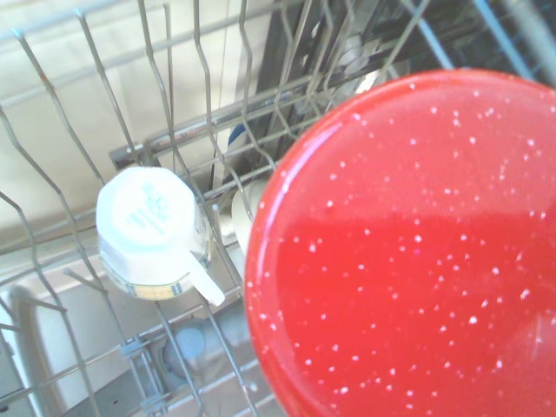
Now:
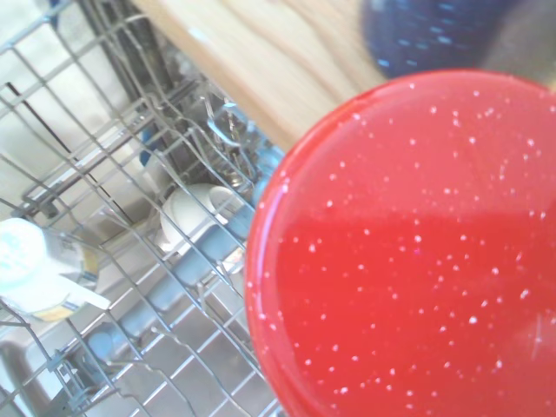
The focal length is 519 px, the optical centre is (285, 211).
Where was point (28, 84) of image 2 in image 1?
[183, 28]
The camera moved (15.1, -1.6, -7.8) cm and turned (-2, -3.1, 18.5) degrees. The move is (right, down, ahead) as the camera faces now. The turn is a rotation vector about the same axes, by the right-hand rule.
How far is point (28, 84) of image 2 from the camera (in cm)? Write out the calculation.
Same point in image 1: (183, 28)
Lens distortion: small
Without the rotation = (183, 28) rotated by (2, 3.1, -18.5) degrees = (155, 48)
Disparity in x = 155 - 28 = 127 px
Pixels from centre = 155 - 285 = -130 px
Depth = (focal length * move right - pixels from centre * move ahead) / disparity = (519 * 15.1 - (-130) * (-7.8)) / 127 = (7836.9 - 1014) / 127 = 6822.9 / 127 = 53.7 cm
